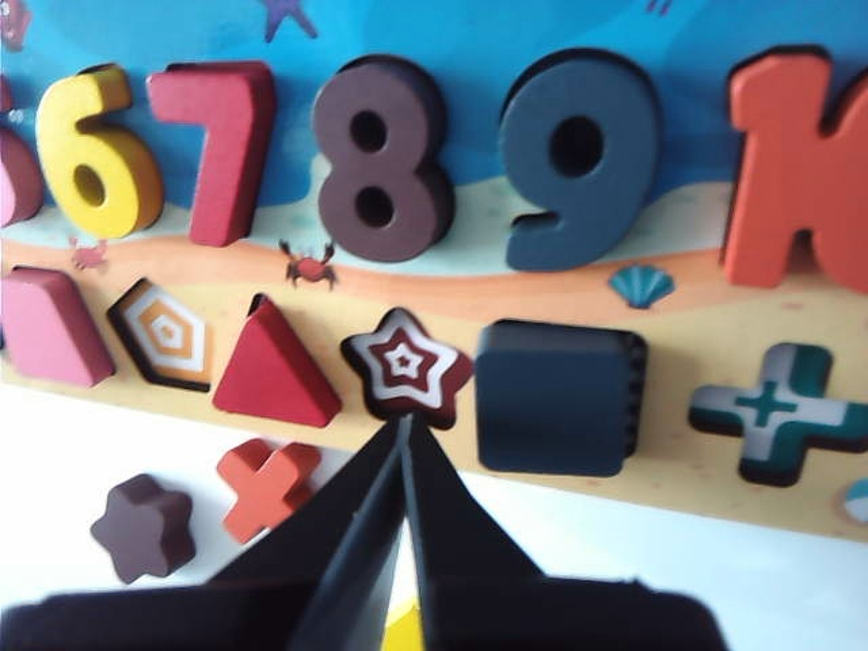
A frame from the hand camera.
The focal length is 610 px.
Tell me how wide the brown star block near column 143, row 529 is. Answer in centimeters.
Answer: approximately 3.3 cm
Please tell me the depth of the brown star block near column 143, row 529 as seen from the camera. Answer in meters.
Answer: approximately 0.200 m
